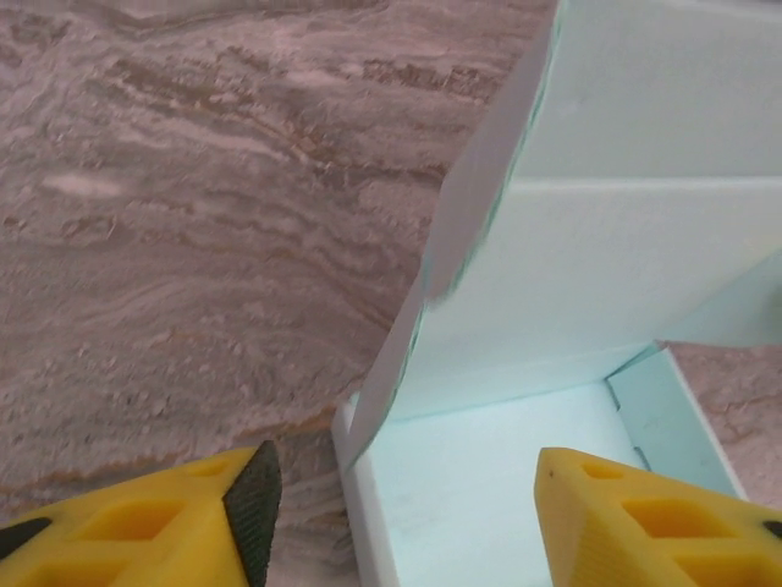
<question>In the wrist camera, up or down from the end effector centerline, how far is the paper box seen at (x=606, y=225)? Tell me briefly.</question>
<answer>Target offset 1.2 inches up.</answer>
<question>Where's the paper box relative to the claw, left or right? Answer in a sentence.</question>
<answer>For the paper box, it's right.</answer>
<question>How far to go forward till I'm level with the paper box? Tell me briefly.</question>
<answer>2.6 inches forward.</answer>
